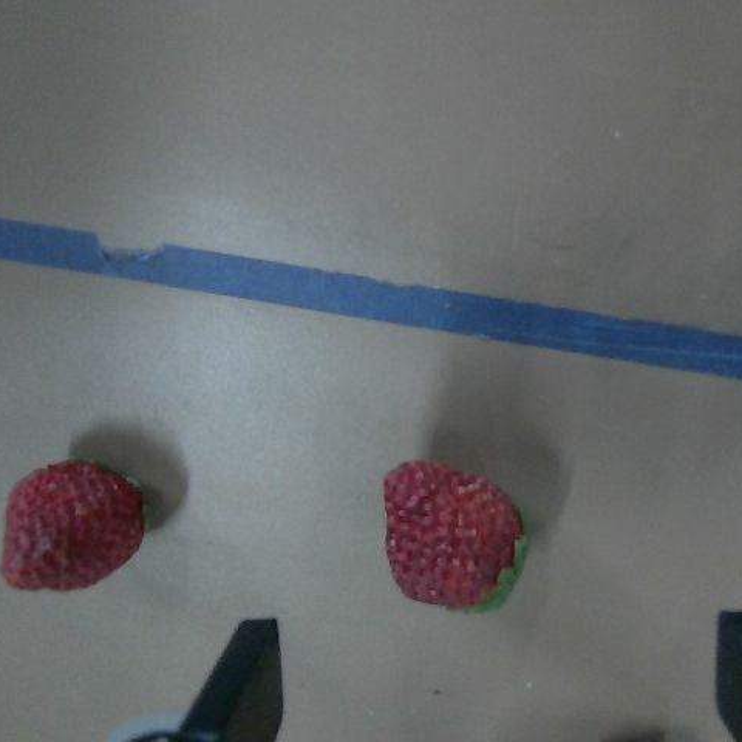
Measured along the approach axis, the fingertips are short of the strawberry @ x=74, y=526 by 0.6 centimeters.
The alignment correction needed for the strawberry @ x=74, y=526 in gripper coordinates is 9.6 centimeters left and 2.2 centimeters up.
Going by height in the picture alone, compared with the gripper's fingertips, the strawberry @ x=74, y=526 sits higher.
